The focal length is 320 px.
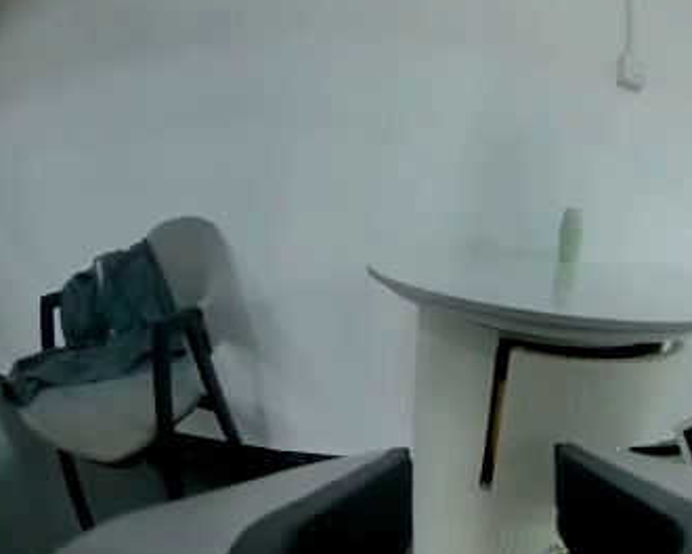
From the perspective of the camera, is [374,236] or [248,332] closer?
[374,236]

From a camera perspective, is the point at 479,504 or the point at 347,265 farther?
the point at 347,265

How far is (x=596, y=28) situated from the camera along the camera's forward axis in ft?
1.862

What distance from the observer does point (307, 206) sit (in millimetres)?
844

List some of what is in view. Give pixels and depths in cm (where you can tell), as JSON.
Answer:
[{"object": "small bottle", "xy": [571, 236], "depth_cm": 57.7}, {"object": "dark chair", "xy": [164, 397]}]

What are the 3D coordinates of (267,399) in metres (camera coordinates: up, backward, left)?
(-0.361, -0.970, 0.250)

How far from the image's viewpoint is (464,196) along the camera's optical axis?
0.741m

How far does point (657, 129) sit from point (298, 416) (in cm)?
138.6

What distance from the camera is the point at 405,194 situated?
777mm

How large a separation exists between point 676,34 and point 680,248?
2.404 ft

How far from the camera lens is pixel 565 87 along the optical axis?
0.627 meters

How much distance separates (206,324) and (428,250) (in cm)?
53.1

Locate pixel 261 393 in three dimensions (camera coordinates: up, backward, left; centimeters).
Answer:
(-34.1, -97.1, 26.7)

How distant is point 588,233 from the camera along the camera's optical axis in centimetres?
66.8

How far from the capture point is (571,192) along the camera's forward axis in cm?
66.5

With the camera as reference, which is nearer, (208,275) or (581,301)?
(581,301)

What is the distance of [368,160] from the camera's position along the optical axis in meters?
0.788

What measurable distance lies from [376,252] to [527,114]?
538 mm
